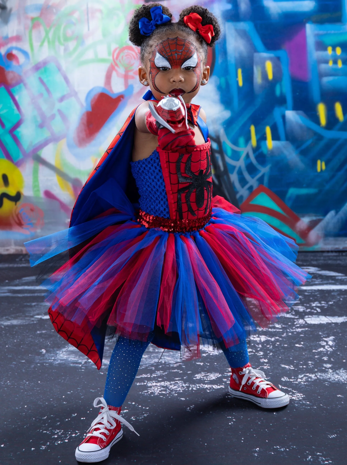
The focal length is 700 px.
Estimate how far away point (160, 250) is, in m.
1.529
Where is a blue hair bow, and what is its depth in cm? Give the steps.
Pixel: (155, 20)
Endpoints: (140, 31), (162, 12)
Span in pixels = sqrt((162 - 140)**2 + (31 - 12)**2) = 29 px
True span ~ 6.4 cm
Distance = focal length * true span / span in pixels = 700 * 6.4 / 29 = 154.5 cm
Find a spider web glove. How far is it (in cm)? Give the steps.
Pixel: (170, 137)
Endpoints: (145, 122), (194, 149)
Span in pixels = sqrt((194 - 145)**2 + (149 - 122)**2) = 56 px
True span ~ 11.1 cm
Distance = focal length * true span / span in pixels = 700 * 11.1 / 56 = 138.8 cm
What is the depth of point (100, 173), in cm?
158.8
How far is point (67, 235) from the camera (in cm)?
162.1
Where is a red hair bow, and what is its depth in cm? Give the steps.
Pixel: (197, 25)
Endpoints: (184, 16), (211, 37)
Span in pixels = sqrt((211 - 184)**2 + (37 - 16)**2) = 34 px
True span ~ 7.6 cm
Distance = focal length * true span / span in pixels = 700 * 7.6 / 34 = 156.5 cm
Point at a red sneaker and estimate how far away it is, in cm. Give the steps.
Pixel: (256, 388)
Endpoints: (231, 374), (287, 404)
Span in pixels = sqrt((287 - 231)**2 + (404 - 374)**2) = 64 px
True span ~ 15.4 cm
Distance = focal length * true span / span in pixels = 700 * 15.4 / 64 = 168.4 cm
